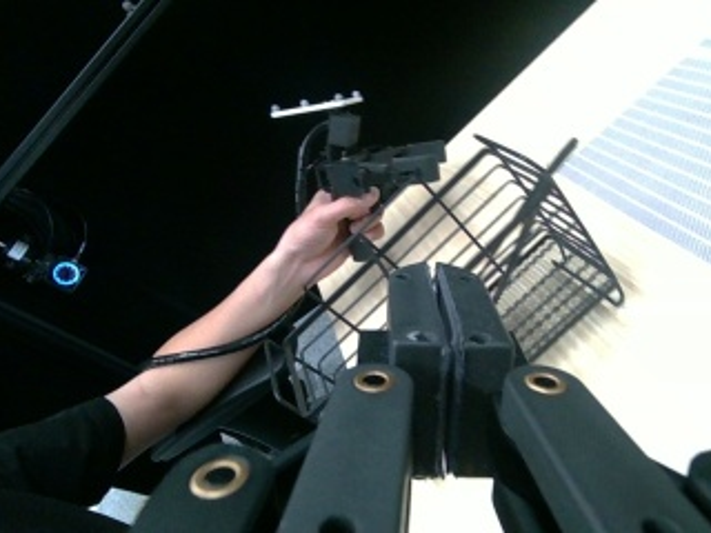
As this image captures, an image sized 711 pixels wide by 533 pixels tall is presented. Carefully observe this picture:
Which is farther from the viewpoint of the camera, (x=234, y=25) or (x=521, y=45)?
(x=521, y=45)

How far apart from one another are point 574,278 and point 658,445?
0.449 ft

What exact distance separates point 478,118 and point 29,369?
1.135m

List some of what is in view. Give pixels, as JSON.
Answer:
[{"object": "caddy", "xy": [489, 247]}]

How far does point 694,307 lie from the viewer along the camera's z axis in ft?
0.965

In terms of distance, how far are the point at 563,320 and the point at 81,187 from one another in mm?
1107

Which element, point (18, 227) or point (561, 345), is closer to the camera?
point (561, 345)

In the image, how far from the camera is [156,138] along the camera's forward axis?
3.593 ft

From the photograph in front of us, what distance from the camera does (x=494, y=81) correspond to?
119.6cm

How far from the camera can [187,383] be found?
53.5 cm

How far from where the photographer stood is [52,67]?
94.4 centimetres

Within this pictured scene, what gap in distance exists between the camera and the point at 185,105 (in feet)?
3.505

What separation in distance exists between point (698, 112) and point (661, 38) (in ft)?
0.416

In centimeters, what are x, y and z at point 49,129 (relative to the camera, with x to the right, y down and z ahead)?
(-58.0, -26.1, 94.7)

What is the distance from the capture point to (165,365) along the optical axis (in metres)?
0.538

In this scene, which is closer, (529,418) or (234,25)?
(529,418)

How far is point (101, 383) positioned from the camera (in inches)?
49.02

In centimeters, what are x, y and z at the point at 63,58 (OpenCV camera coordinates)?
(-55.1, -39.4, 93.9)
